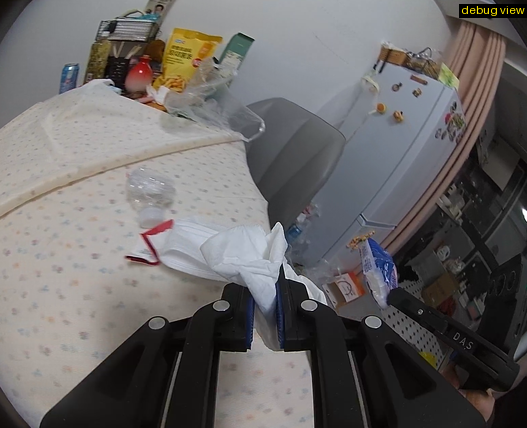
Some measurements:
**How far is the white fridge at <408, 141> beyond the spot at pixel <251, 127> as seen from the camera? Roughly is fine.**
11 in

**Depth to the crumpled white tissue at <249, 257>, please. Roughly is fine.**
4 in

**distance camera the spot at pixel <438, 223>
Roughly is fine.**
55 in

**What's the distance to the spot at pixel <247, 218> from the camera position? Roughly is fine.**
13 in

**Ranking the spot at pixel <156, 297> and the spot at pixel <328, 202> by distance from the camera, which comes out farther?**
the spot at pixel <328, 202>

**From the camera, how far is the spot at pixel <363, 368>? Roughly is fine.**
2 in

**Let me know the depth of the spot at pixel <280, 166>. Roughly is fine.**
30 in

